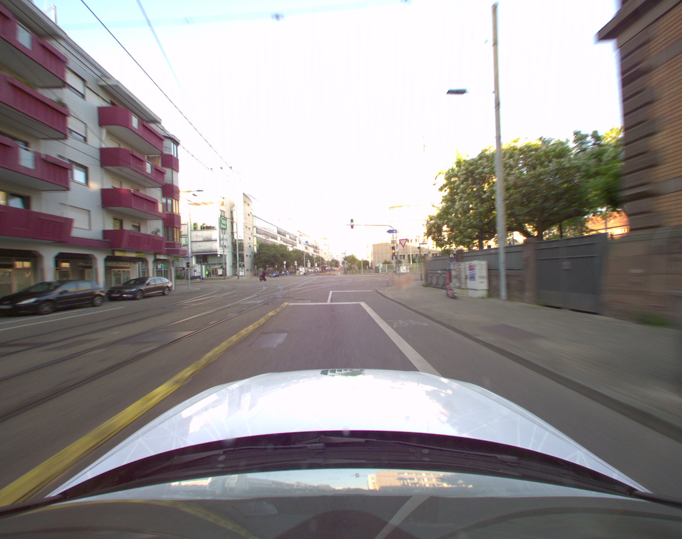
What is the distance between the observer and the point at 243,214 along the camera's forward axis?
79.3m

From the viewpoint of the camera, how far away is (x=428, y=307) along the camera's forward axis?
9.71m

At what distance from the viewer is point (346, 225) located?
2298 cm

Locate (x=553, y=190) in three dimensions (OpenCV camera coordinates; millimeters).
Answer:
(7581, -2795, 9630)

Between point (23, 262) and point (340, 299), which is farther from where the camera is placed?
point (23, 262)

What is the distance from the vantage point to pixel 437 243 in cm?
1976

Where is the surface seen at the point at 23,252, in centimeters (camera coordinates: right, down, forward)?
(-1615, -86, 1352)

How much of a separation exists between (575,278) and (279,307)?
964 cm

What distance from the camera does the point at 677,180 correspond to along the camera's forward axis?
15.7ft

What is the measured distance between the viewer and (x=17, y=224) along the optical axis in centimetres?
1195

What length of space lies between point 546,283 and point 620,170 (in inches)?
123

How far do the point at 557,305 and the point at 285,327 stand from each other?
24.1 feet

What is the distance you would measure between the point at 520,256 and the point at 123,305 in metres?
19.6

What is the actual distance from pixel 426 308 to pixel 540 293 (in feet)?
10.9

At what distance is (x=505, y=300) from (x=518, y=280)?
2.81 feet

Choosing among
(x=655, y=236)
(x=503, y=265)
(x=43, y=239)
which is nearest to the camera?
(x=655, y=236)

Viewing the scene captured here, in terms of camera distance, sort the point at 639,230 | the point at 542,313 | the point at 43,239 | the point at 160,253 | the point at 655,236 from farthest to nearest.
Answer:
the point at 160,253, the point at 43,239, the point at 542,313, the point at 639,230, the point at 655,236

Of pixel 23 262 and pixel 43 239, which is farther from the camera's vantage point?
pixel 23 262

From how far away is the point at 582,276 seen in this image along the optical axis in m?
6.53

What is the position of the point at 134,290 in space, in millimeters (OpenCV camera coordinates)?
(-13511, 1361, 17514)

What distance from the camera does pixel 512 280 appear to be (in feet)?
29.3

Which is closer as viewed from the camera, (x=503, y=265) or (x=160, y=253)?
(x=503, y=265)

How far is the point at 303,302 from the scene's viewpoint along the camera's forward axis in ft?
42.0
